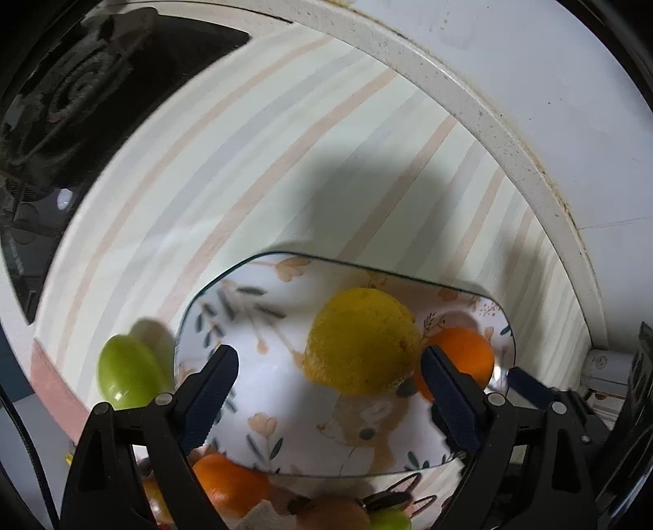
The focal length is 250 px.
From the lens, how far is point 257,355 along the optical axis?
158mm

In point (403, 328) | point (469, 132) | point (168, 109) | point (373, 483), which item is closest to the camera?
point (403, 328)

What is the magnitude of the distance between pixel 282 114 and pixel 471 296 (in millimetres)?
209

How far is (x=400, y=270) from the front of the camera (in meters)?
0.187

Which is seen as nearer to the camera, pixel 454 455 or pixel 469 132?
pixel 454 455

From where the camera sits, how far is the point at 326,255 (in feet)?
0.580

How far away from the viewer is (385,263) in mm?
185

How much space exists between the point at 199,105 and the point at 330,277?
7.41 inches

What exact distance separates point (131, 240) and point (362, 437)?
23.9cm

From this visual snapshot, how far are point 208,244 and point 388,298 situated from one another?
0.125m

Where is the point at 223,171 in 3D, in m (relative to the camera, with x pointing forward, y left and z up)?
(0.164, 0.078, 0.080)

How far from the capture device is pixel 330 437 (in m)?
0.164

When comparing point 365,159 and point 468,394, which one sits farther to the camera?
point 365,159

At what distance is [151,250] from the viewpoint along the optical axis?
0.500 ft

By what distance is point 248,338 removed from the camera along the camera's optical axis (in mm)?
157

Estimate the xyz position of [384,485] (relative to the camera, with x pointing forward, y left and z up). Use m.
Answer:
(0.181, -0.056, -0.209)

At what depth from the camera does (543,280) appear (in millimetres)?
225

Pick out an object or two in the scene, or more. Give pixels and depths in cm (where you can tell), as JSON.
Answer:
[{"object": "orange", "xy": [465, 354], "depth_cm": 13.5}, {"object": "black stove burner", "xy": [82, 89]}, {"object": "floral plate", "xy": [253, 415], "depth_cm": 15.5}, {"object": "yellow lemon", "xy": [361, 340], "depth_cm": 12.1}, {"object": "green fruit", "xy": [128, 373], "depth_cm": 10.8}]
